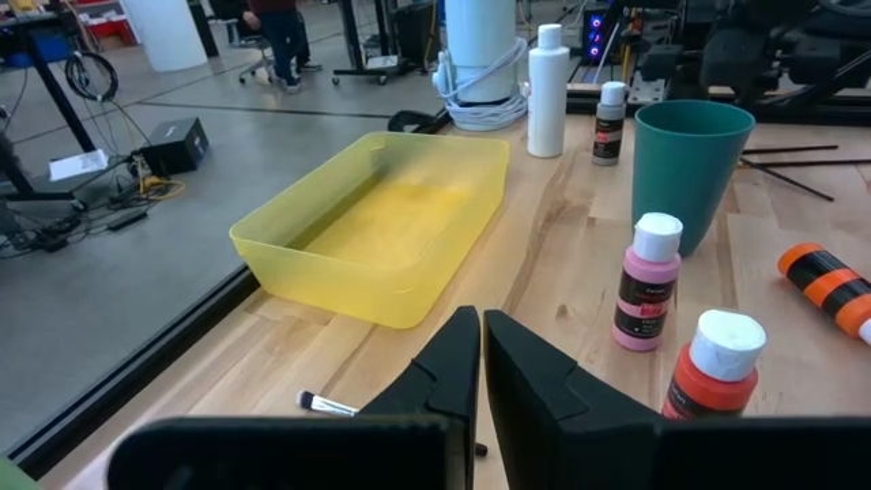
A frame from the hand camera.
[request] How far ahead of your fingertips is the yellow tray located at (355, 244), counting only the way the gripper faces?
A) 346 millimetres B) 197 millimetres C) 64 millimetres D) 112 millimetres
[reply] A)
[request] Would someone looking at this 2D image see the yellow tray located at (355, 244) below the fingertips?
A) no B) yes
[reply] A)
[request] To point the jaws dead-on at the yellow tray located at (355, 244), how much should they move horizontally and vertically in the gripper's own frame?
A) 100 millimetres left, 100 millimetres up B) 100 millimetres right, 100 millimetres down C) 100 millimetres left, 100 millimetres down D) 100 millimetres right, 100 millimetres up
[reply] C)
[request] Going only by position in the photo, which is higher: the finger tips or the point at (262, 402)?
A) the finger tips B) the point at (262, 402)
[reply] A)
